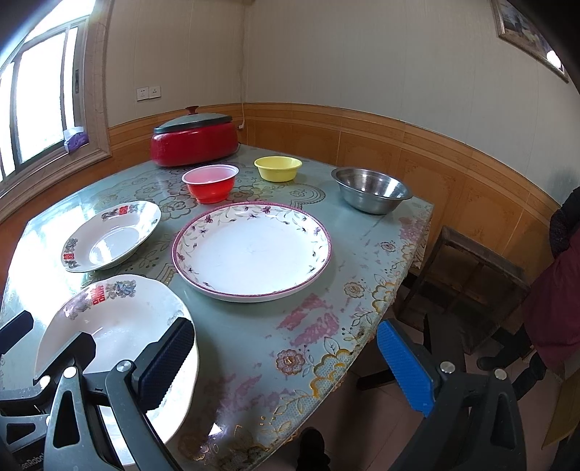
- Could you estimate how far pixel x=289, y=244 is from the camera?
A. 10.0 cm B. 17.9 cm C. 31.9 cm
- C
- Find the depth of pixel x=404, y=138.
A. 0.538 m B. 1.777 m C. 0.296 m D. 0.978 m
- D
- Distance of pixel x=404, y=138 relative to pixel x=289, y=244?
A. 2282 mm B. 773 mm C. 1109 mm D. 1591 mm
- C
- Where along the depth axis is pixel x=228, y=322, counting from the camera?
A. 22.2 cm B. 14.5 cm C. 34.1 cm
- A
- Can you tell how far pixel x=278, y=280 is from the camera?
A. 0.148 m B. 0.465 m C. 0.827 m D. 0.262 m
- D
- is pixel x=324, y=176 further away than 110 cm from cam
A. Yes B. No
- B
